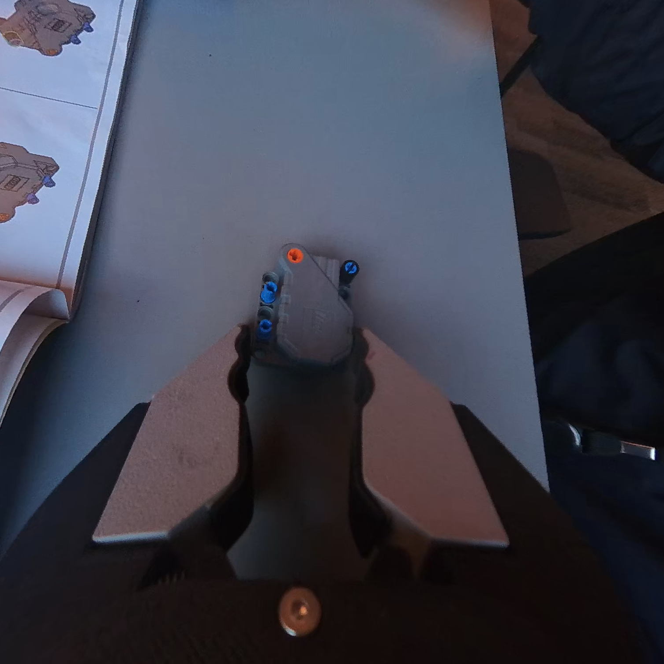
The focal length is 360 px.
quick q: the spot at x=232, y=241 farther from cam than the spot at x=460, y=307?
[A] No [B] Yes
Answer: A
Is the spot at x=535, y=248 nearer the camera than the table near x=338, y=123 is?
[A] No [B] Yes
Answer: A
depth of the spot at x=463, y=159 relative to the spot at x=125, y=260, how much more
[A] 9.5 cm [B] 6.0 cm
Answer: A
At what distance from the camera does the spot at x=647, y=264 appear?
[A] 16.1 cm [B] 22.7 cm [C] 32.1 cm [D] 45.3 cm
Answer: C
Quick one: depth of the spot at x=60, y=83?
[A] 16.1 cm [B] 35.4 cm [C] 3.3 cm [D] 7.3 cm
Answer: A
